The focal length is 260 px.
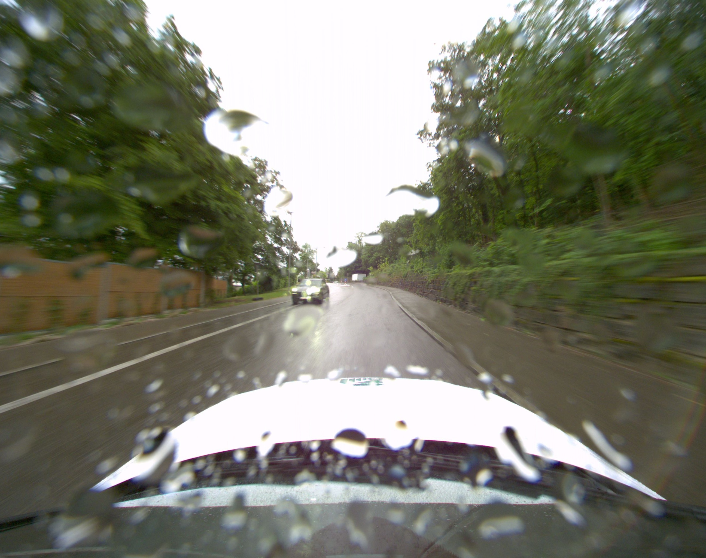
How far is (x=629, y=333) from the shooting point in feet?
14.5

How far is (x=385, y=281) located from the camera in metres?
54.5

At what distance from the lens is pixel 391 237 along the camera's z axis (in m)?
79.5

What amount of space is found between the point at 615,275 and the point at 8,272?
1262 cm

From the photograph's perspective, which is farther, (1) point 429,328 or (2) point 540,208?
(2) point 540,208

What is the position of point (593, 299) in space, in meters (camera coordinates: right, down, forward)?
(4.53, 0.41, 5.08)

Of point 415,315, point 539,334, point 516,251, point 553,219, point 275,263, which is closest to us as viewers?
point 539,334

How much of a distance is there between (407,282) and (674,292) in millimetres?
31451

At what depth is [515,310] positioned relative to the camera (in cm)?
780

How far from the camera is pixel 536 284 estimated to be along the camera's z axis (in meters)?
6.87

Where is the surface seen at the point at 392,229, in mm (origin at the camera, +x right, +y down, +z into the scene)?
(10099, -13815, 77661)

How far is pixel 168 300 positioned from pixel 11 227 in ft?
25.8

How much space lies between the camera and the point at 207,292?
14726 millimetres

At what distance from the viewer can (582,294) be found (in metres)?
5.32

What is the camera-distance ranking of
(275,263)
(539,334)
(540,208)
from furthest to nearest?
1. (275,263)
2. (540,208)
3. (539,334)

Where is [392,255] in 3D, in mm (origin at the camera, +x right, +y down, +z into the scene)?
(10170, -6413, 78662)

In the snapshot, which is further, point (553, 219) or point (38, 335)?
point (553, 219)

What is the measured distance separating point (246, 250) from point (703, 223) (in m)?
17.5

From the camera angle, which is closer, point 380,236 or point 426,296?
point 426,296

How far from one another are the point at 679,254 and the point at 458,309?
8.59 m

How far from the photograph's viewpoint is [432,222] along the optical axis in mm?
30525

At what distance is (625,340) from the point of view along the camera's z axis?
14.7 feet

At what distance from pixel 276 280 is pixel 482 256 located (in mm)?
30097
